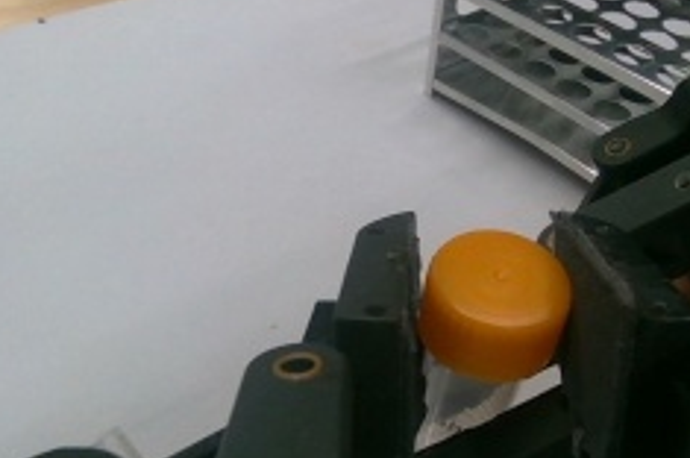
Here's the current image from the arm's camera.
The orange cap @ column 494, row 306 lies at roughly 9.0 cm from the camera.
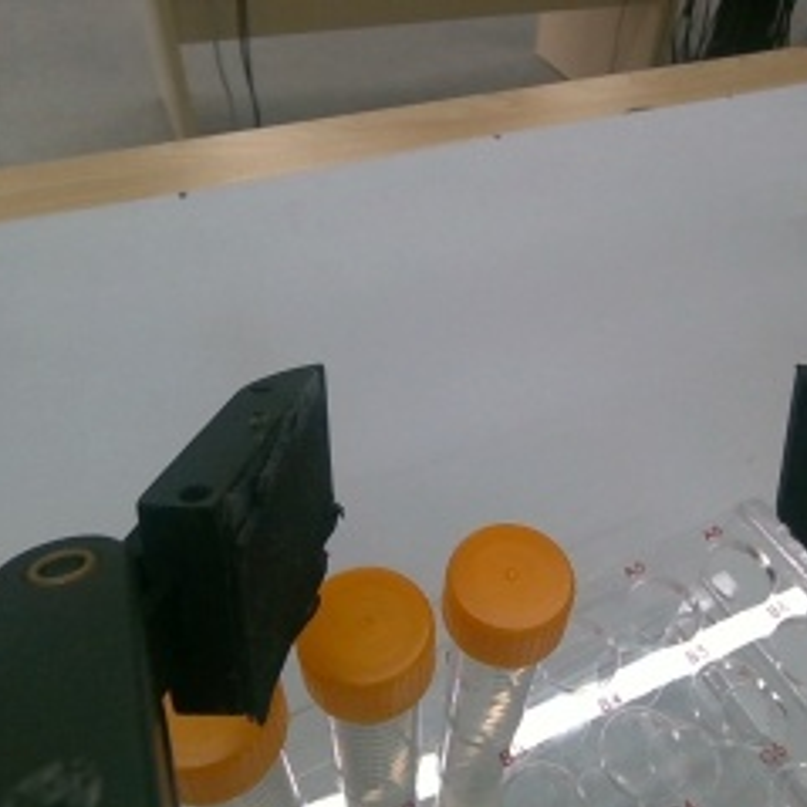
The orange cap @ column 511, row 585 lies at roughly 11.5 cm from the camera.
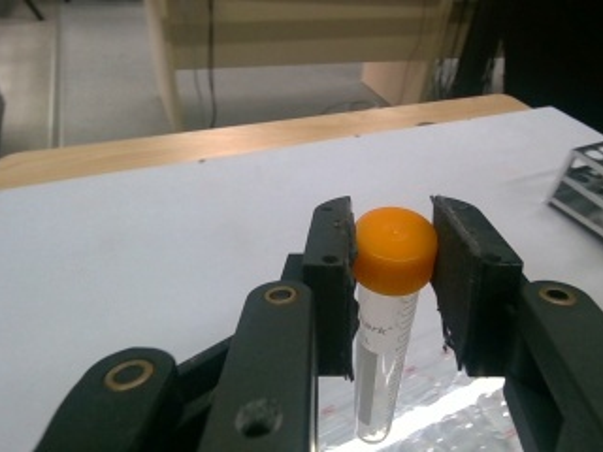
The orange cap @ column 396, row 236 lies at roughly 9.8 cm from the camera.
